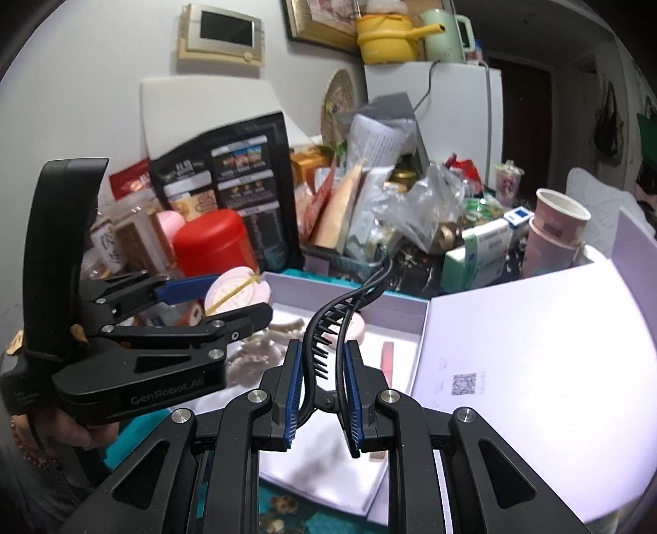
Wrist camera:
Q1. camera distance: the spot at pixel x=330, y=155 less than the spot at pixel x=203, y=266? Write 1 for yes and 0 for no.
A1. 0

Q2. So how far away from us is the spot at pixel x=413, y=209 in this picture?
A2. 339 millimetres

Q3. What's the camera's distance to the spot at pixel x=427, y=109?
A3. 688 millimetres

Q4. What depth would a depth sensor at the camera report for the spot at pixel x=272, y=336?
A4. 277 millimetres

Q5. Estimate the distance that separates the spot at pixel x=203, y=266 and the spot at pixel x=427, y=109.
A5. 880 millimetres

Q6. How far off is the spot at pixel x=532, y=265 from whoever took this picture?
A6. 259 millimetres

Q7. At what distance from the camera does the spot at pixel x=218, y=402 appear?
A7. 252 millimetres

